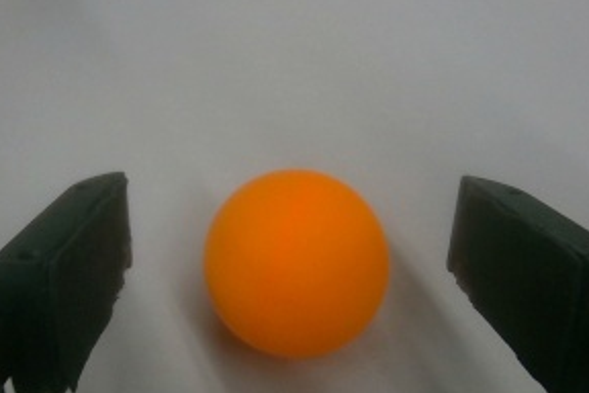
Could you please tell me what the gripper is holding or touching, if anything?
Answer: Nothing; its jaws are open.
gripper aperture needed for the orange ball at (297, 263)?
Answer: 1.5 inches
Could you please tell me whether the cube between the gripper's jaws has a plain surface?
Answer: It's a ball, not a cube, and it looks plain.
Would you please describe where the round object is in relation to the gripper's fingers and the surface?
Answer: The round object is resting on the pale surface, between the two dark gripper fingers.
